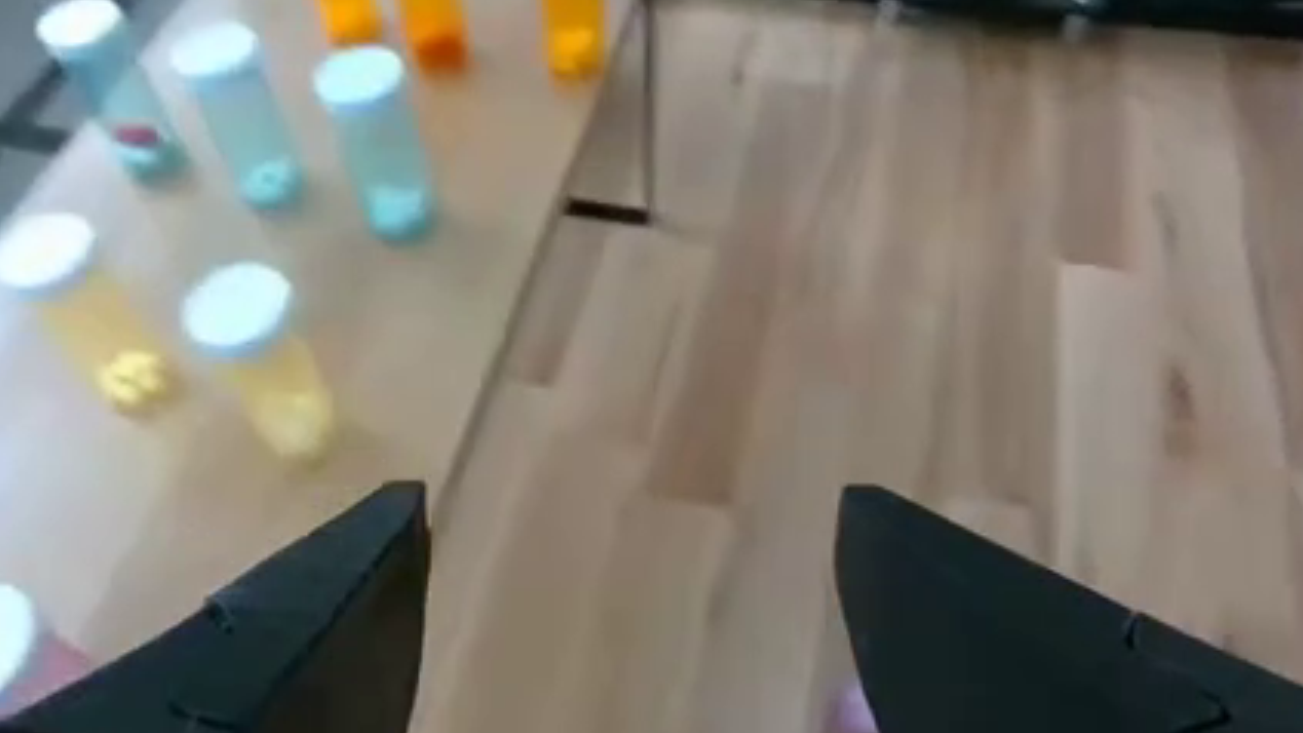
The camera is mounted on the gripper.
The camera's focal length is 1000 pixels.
To drag the white cap seen at (x=235, y=303) away from the centre of the photo, which way should it be pulled, right or left?
left
Which border of the image, left or right, is nearer to the white cap seen at (x=235, y=303)?
left
